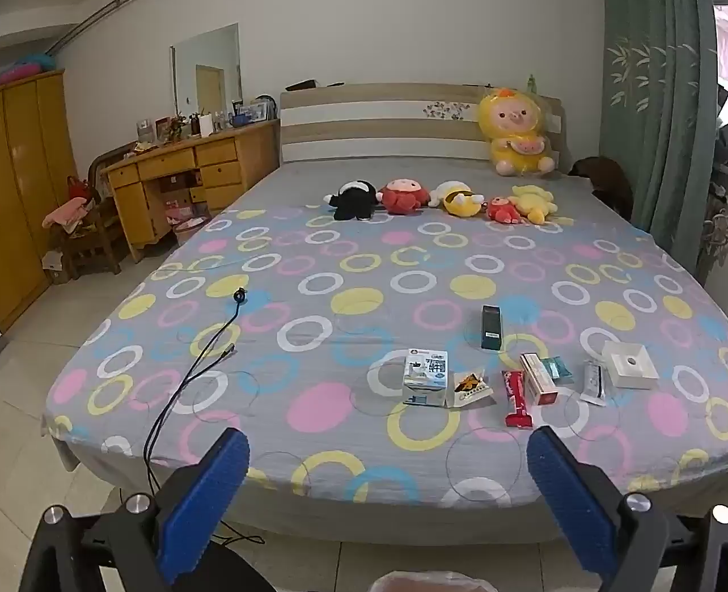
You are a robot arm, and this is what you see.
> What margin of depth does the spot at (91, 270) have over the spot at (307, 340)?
153.5 cm, approximately.
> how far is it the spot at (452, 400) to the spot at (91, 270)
That's roughly 291.6 cm.
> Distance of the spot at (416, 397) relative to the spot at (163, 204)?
Just about 233.8 cm.
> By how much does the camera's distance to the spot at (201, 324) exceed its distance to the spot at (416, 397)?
About 22.1 cm further away.
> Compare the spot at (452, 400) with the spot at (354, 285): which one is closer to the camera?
The spot at (452, 400), I think.
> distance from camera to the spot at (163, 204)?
The spot at (163, 204) sits about 209.9 cm away.
